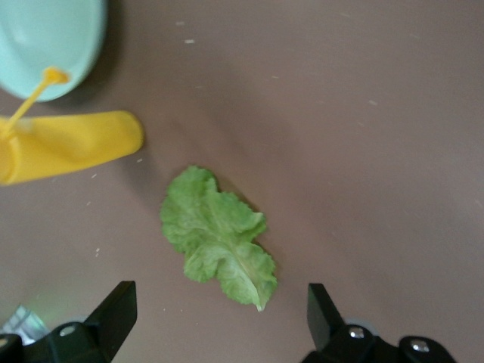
In a camera coordinate system whose z axis points into the scene, would the lettuce leaf sit at a lower z than the yellow squeeze bottle near 53,145? no
After mirroring the image horizontally, which of the two has the smaller x coordinate, the yellow squeeze bottle near 53,145 or the lettuce leaf? the lettuce leaf
Ignoring the half of the frame that the yellow squeeze bottle near 53,145 is missing from, which half remains to look at, left or right? left
If a fog effect that thickens with distance were added to this image, which of the yellow squeeze bottle near 53,145 or the lettuce leaf would stay more clearly visible? the yellow squeeze bottle
